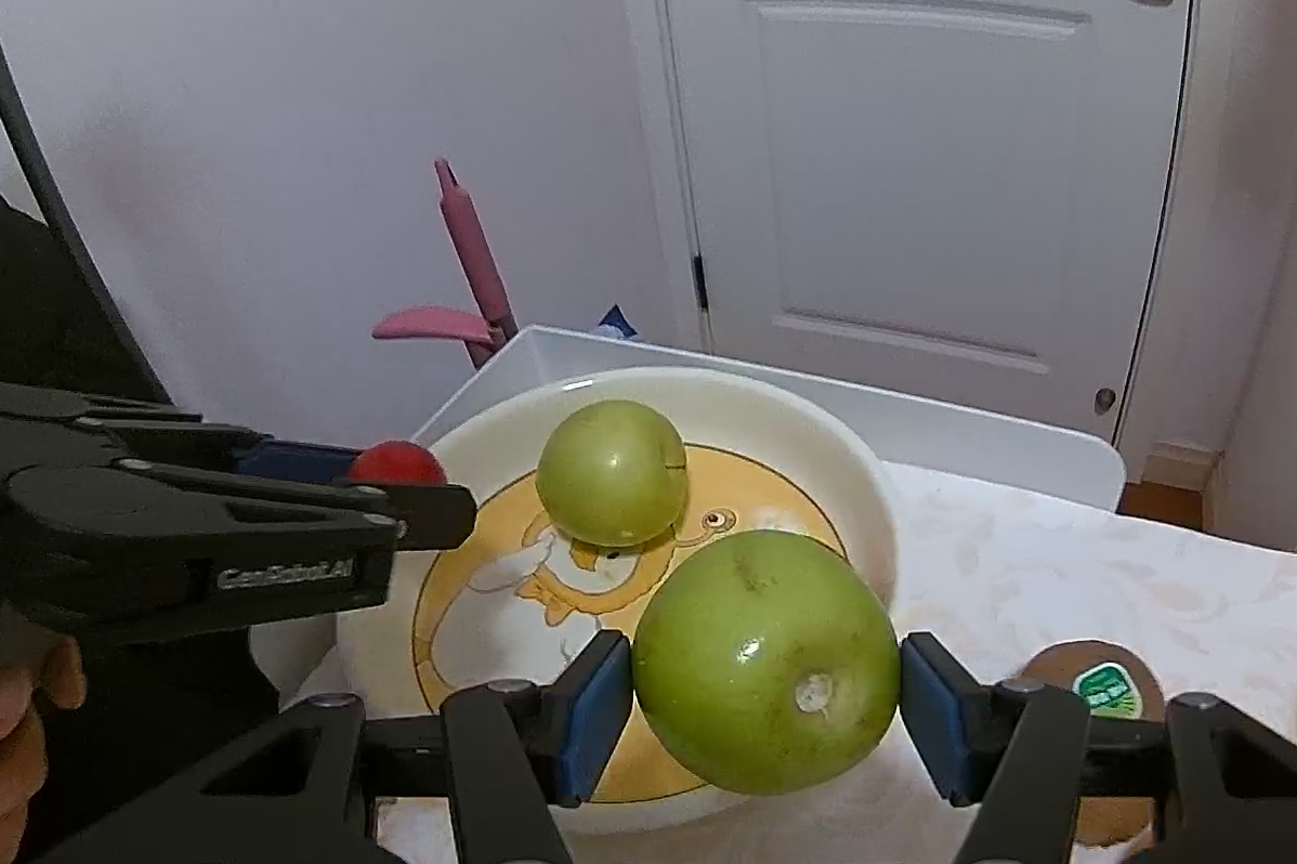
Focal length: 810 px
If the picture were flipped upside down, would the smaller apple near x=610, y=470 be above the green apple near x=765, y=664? no
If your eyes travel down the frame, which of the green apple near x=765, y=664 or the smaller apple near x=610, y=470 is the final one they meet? the green apple
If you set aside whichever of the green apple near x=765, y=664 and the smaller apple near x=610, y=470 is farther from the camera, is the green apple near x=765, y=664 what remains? yes
